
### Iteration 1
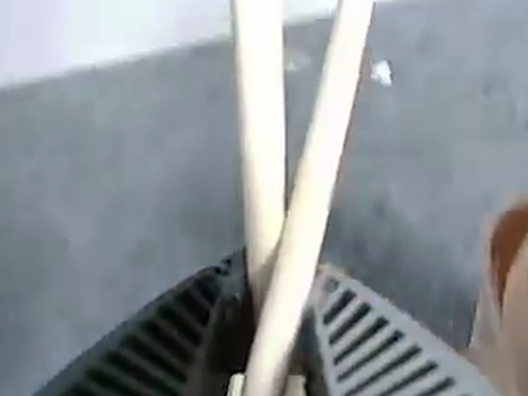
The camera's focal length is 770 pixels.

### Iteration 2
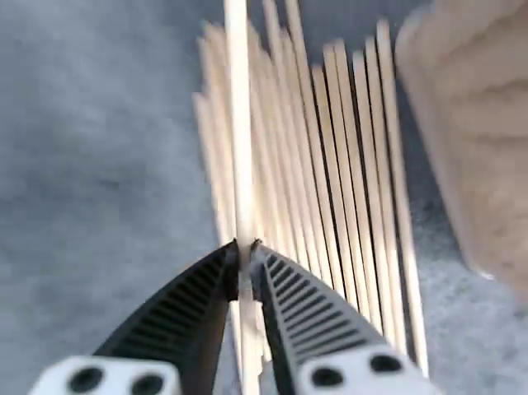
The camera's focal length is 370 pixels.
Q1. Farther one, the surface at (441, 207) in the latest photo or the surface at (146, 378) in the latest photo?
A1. The surface at (441, 207) in the latest photo

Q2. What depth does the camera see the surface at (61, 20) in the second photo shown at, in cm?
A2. 22.0 cm

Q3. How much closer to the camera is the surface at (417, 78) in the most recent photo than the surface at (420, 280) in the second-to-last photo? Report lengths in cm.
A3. 16.8 cm

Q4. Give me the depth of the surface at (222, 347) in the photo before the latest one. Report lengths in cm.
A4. 11.6 cm

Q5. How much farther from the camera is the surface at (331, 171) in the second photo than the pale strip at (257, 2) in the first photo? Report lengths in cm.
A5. 10.0 cm

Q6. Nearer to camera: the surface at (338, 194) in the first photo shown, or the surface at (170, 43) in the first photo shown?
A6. The surface at (338, 194) in the first photo shown

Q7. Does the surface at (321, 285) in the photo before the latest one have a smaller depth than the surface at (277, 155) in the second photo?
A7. Yes

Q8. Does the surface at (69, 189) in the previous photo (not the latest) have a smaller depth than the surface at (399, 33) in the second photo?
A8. No

